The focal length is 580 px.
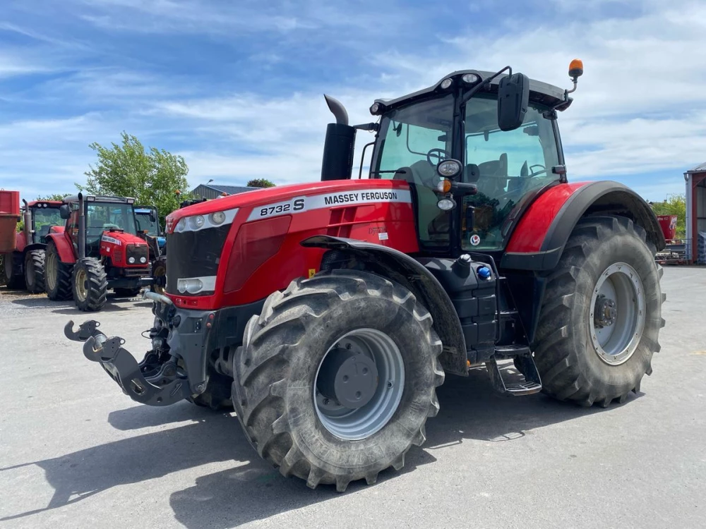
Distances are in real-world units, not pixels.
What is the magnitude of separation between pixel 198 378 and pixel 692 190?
25.9 metres

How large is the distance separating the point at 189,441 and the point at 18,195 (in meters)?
13.9

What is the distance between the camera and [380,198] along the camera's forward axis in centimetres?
419

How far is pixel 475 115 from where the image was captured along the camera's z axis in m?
4.47

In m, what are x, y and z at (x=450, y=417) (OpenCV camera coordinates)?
(0.77, 1.21, 4.56)

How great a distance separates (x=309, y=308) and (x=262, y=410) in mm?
591

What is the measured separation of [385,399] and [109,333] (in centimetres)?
669

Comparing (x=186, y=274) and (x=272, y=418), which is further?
(x=186, y=274)

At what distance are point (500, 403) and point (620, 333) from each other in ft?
4.16

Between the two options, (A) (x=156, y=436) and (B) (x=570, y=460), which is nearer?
(B) (x=570, y=460)

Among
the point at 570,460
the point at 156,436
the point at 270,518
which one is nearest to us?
the point at 270,518

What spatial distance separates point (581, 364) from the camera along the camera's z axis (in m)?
4.45

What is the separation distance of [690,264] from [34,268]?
950 inches

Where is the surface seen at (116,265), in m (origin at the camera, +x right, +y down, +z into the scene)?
(-5.04, 0.02, 12.36)

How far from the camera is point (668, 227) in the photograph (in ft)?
69.3

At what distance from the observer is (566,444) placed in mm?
3953

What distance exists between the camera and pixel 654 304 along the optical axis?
17.0 feet

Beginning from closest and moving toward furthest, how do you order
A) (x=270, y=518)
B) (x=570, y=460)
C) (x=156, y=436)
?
(x=270, y=518) < (x=570, y=460) < (x=156, y=436)

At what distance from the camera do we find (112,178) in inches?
1079

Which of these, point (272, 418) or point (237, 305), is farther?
point (237, 305)

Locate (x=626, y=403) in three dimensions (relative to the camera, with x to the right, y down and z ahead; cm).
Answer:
(230, 117, 489)

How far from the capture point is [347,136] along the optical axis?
5.20 meters

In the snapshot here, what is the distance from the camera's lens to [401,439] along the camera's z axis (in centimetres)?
350
